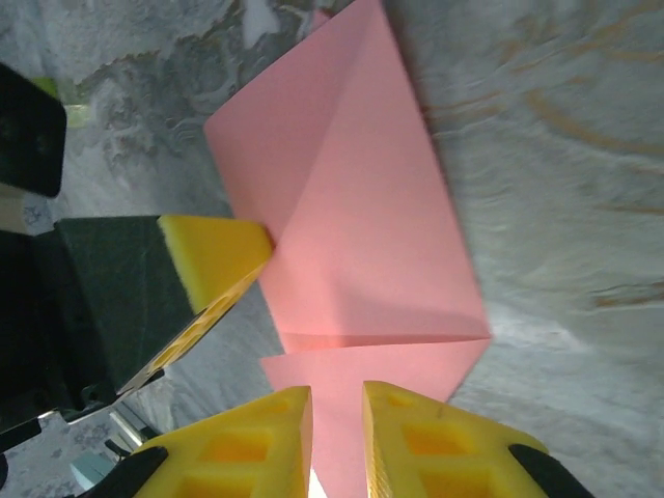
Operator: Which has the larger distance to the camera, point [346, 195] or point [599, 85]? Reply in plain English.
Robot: Point [346, 195], by depth.
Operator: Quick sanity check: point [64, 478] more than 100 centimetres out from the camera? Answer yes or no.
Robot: No
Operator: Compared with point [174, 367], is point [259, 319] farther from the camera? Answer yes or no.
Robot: No
